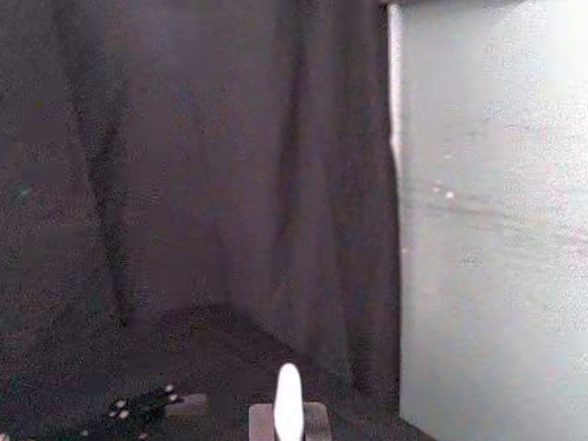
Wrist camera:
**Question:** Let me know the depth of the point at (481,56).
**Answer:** Around 741 mm

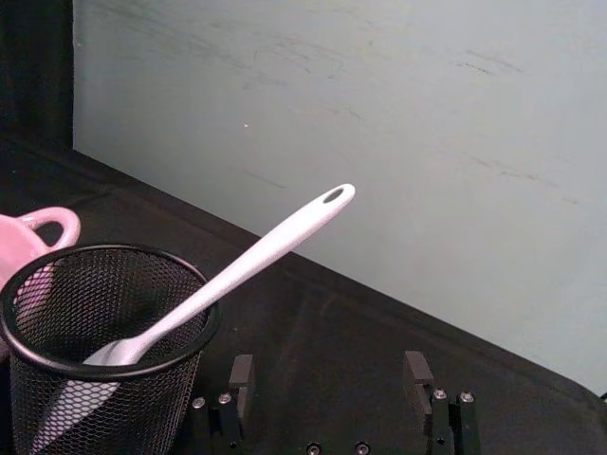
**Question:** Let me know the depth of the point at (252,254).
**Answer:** Around 181 mm

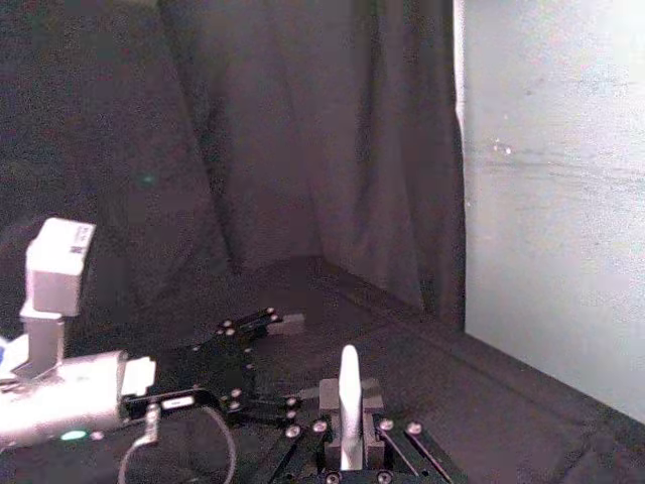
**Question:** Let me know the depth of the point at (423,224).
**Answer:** Around 831 mm

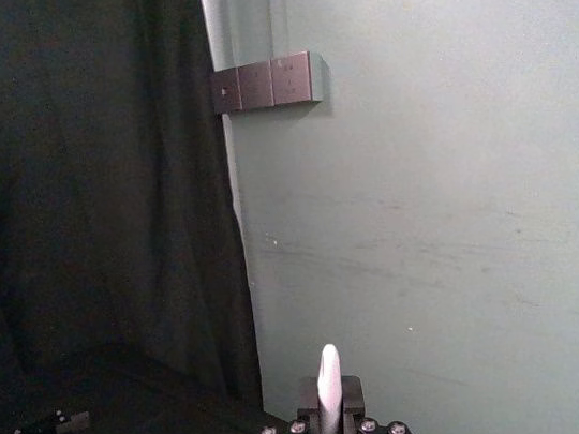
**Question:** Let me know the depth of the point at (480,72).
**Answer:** Around 632 mm

